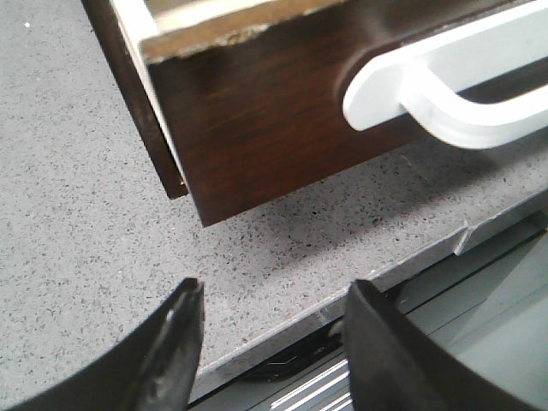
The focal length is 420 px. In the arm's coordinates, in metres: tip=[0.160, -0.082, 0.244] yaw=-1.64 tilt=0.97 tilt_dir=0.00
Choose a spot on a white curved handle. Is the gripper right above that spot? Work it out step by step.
White curved handle: pixel (444, 86)
Going straight down, the gripper lands at: (290, 396)
Offset right in the picture ≈ 0.055 m
Offset up in the picture ≈ 0.063 m
Picture right, in the arm's axes = (cos(yaw), sin(yaw)) = (cos(-1.64), sin(-1.64)) = (-0.069, -0.998)
Picture up, in the arm's axes = (-sin(yaw), cos(yaw)) = (0.998, -0.069)
Move = offset right × picture right + offset up × picture up = 0.055 × (-0.069, -0.998) + 0.063 × (0.998, -0.069) = (0.059, -0.059) m
New position = tip + move = (0.160, -0.082) + (0.059, -0.059) = (0.219, -0.141) m
Length of the move = √(0.059² + (-0.059)²) = 0.083 m
Lined up (within 0.02 m)? 0.083 ≥ 0.02, so no
